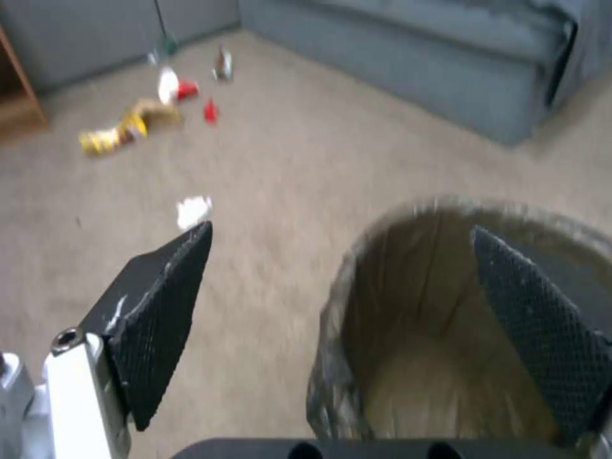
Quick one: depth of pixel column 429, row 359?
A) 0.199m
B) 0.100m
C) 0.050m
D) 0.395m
D)
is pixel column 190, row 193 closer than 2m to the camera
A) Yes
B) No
A)
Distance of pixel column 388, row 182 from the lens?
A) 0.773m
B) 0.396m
A)
